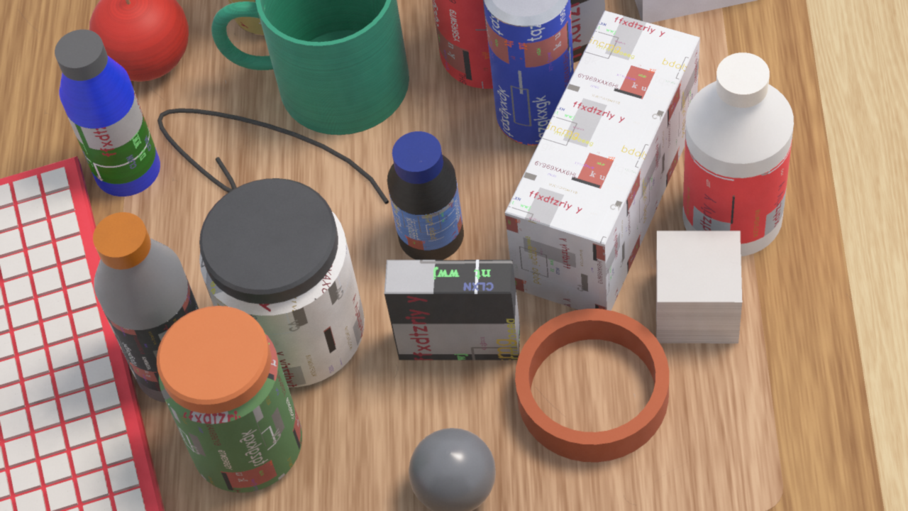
Between the ball at (452, 470) and the bottle at (139, 292), how far is it? Use a full sentence. The Euclidean distance from the bottle at (139, 292) to the ball at (452, 470) measures 0.205 m.
what is distance of the ball at (452, 470) to the camera
Use a full sentence. The camera sees the ball at (452, 470) at a depth of 1.083 m.
Work out whether pixel (262, 59) or pixel (198, 324) is the more distant one. Use a full sentence. Of pixel (262, 59) and pixel (198, 324), the one farther from the camera is pixel (262, 59).
How far away from the viewer does pixel (901, 364) sit? Use a full sentence. From the lens, pixel (901, 364) is about 1.931 m away.
Which is further off, pixel (457, 486) or pixel (19, 70)? Use a full sentence. Of pixel (457, 486) and pixel (19, 70), the more remote from the camera is pixel (19, 70).
In three-dimensional space, how far apart are pixel (905, 95) and the jar at (229, 399)? Use a full sentence. Measured in 3D, the distance from pixel (905, 95) to the jar at (229, 399) is 1.260 m.
Do you think pixel (673, 487) or pixel (905, 95) is closer to the camera? Use a full sentence. Of pixel (673, 487) and pixel (905, 95), nearest the camera position is pixel (673, 487).
